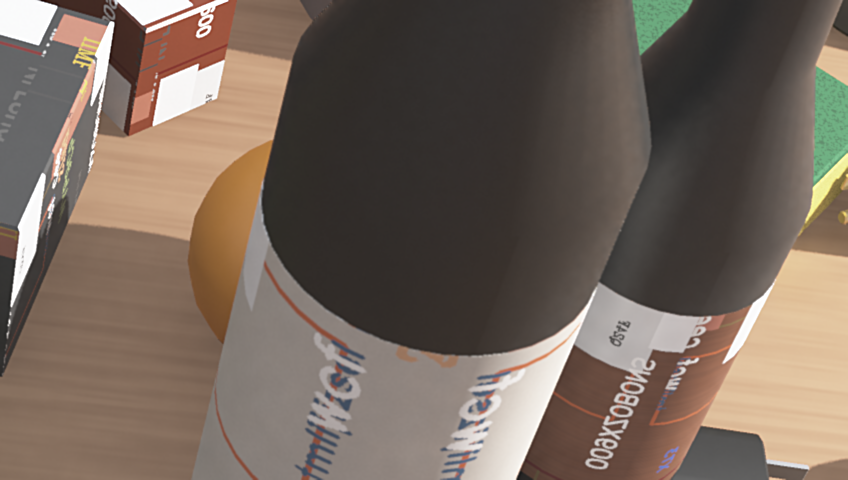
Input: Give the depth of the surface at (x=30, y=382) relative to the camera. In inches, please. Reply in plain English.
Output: Seen from the camera, the surface at (x=30, y=382) lies at a depth of 22.6 in.
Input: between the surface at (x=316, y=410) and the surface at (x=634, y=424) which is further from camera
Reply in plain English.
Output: When the surface at (x=316, y=410) and the surface at (x=634, y=424) are compared by camera distance, the farther is the surface at (x=634, y=424).
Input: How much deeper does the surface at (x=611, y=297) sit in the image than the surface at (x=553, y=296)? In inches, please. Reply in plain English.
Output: Depth-wise, the surface at (x=611, y=297) exceeds the surface at (x=553, y=296) by 3.1 in.
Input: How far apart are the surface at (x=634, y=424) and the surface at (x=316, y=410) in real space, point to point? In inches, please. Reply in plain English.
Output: The distance from the surface at (x=634, y=424) to the surface at (x=316, y=410) is 4.5 in.
